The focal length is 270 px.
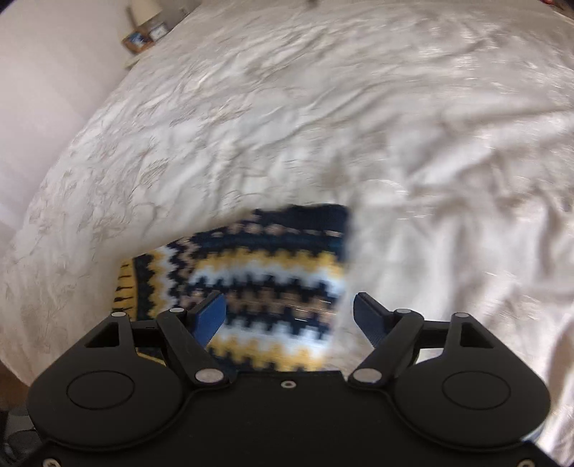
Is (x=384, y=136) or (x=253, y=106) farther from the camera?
(x=253, y=106)

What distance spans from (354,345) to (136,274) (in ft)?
0.765

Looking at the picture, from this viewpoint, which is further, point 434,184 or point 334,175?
point 334,175

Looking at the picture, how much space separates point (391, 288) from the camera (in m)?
0.192

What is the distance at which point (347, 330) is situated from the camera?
190 mm

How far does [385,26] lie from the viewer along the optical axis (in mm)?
392

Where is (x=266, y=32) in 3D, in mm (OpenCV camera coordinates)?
(-61, -508, 525)

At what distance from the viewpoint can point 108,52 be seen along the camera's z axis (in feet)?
3.500

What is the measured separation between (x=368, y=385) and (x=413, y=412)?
0.014 meters

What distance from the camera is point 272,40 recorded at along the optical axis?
0.481 m

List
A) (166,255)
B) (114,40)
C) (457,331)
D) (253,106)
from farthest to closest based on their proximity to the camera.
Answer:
1. (114,40)
2. (253,106)
3. (166,255)
4. (457,331)

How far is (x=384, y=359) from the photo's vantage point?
2.49 inches

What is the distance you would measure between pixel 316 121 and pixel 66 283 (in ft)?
1.587

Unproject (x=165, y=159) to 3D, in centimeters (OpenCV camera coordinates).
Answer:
(-19.2, -11.7, 36.7)

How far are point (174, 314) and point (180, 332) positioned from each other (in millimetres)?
18

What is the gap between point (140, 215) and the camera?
338 mm

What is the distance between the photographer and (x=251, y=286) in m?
0.210
